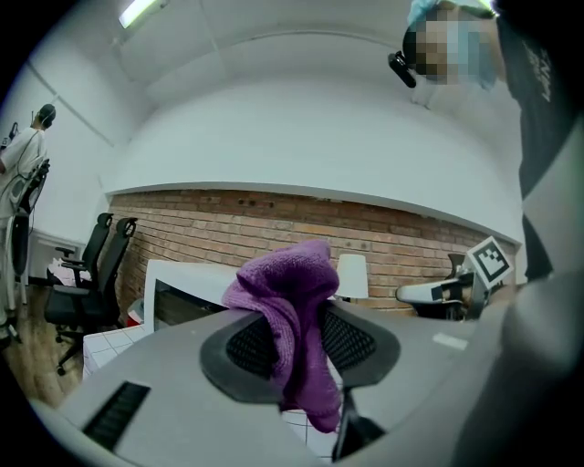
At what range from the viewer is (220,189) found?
774 mm

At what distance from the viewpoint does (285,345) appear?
0.084 meters

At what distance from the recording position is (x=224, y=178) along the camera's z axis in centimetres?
68.7

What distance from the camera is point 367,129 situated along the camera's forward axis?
0.715 m

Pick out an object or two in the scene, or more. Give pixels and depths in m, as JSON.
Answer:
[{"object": "purple cloth", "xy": [289, 316], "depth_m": 0.090}]

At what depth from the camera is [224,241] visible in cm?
74.6

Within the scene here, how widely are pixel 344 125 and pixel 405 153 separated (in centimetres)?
43.4

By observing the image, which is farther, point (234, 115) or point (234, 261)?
point (234, 115)

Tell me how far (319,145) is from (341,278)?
70.3 centimetres

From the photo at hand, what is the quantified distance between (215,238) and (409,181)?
3.808ft

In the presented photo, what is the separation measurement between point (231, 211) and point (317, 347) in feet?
2.731

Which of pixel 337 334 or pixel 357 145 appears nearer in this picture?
pixel 337 334

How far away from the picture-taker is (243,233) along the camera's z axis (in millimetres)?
750

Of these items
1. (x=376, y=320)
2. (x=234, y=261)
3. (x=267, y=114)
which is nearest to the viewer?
(x=376, y=320)

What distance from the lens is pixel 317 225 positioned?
730 mm

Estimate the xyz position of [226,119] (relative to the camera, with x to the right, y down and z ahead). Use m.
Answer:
(-0.528, -0.900, 0.841)

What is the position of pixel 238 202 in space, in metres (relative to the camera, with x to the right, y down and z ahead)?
(-0.336, -0.182, 0.798)

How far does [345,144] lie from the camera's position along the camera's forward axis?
0.688 m
